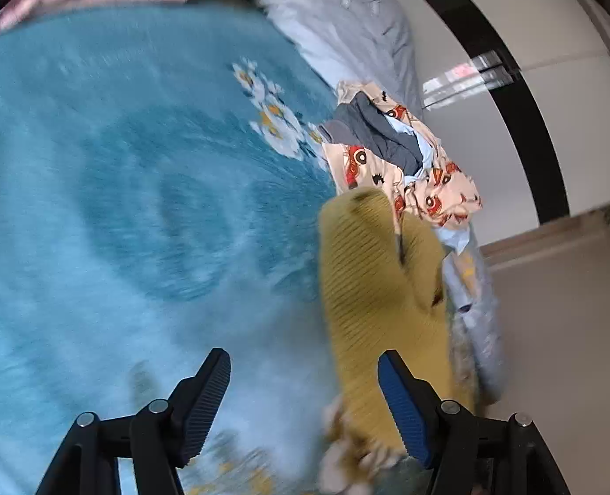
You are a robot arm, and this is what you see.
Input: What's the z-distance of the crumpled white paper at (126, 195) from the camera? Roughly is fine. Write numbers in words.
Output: No crumpled white paper in this image.
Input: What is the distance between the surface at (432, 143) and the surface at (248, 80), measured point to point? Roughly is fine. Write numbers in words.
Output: Three hundred eighty millimetres.
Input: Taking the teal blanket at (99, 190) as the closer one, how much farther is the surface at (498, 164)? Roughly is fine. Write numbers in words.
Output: One thousand two hundred one millimetres.
